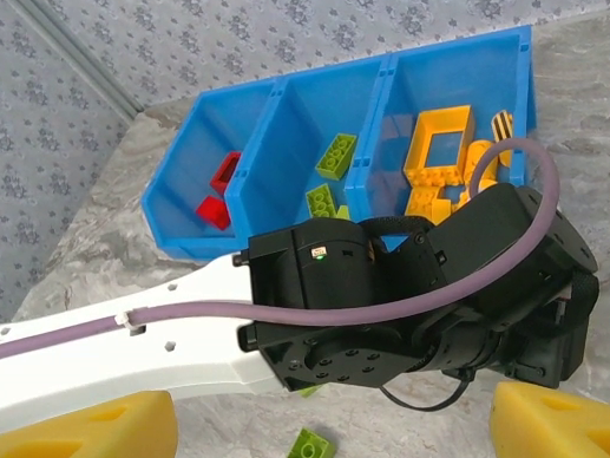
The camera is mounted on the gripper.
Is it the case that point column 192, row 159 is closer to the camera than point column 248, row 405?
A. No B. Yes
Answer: A
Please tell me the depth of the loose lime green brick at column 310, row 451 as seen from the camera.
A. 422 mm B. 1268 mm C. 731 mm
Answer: A
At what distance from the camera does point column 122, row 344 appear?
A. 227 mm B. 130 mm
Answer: A
